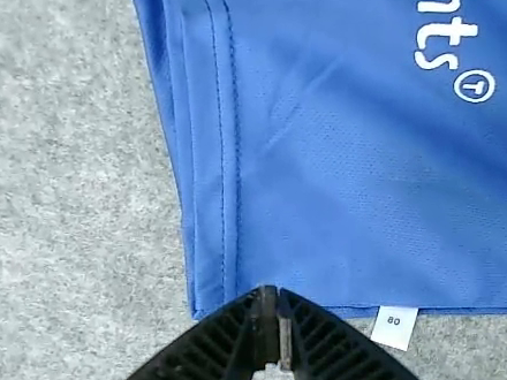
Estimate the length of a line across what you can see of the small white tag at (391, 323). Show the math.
Real span ≈ 1.5 cm
Edges: (376, 319), (412, 330)
Span in the image = √((412 - 376)² + (330 - 319)²) = 38 px
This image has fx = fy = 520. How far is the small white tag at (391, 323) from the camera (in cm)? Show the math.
Distance from the camera = focal length · real span / span in the image = 520 · 1.5 / 38 = 20.5 cm
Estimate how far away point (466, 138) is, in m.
0.184
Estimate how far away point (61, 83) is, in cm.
18.9
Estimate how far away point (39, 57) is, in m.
0.187
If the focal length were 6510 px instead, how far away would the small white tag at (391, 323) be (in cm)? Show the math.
Distance from the camera = focal length · real span / span in the image = 6510 · 1.5 / 38 = 257.0 cm
